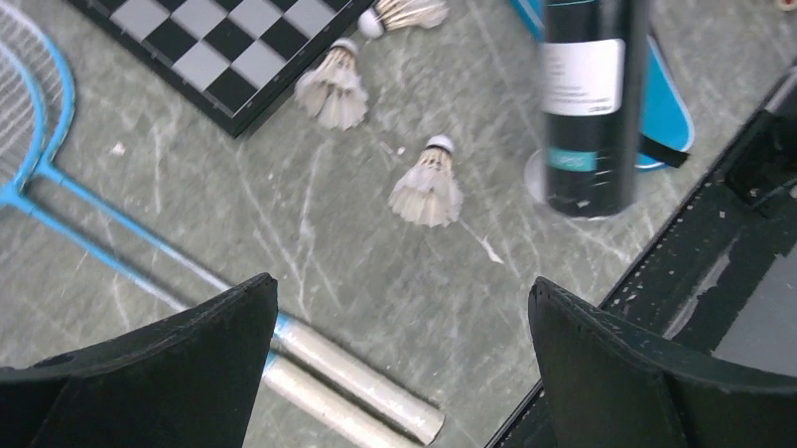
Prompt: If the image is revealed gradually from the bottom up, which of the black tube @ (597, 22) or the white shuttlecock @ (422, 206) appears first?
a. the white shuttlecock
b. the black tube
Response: a. the white shuttlecock

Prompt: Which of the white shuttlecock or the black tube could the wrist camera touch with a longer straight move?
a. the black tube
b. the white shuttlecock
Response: b. the white shuttlecock

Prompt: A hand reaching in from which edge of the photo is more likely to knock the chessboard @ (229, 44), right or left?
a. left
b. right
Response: a. left

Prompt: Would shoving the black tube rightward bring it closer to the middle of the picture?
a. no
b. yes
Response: a. no

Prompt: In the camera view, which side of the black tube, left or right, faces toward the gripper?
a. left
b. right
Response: a. left

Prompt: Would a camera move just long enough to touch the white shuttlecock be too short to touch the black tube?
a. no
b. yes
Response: a. no

